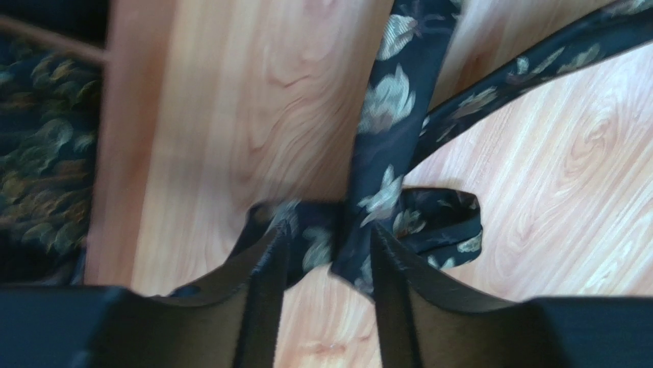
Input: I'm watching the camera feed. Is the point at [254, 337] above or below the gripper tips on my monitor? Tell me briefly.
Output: In the photo, the point at [254, 337] is below the gripper tips.
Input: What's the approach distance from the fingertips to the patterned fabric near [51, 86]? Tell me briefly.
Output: Looks like 2.3 cm.
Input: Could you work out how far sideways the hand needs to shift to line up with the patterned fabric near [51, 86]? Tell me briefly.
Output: Probably 10.2 cm left.
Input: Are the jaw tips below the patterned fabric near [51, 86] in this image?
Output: Yes.
